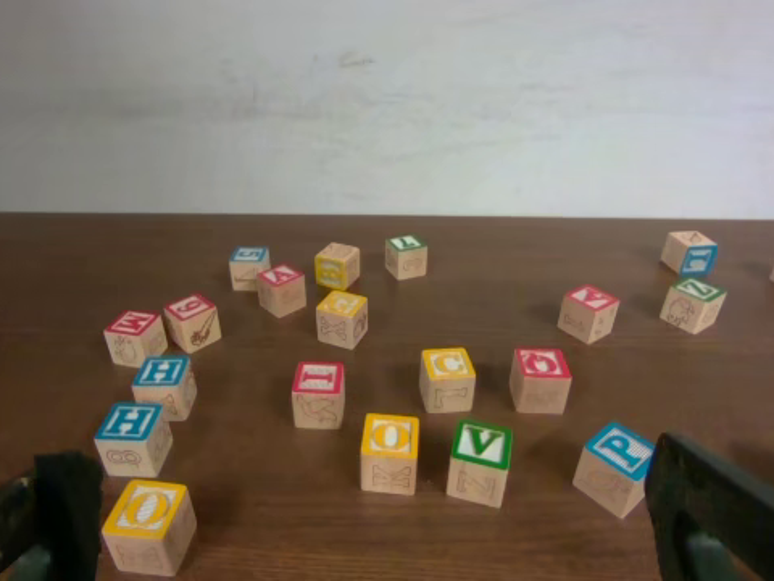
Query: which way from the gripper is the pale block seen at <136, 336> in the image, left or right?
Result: left
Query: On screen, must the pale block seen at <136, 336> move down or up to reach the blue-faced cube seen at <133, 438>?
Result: down
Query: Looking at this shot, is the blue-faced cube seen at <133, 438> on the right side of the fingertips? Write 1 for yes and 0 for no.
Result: 0
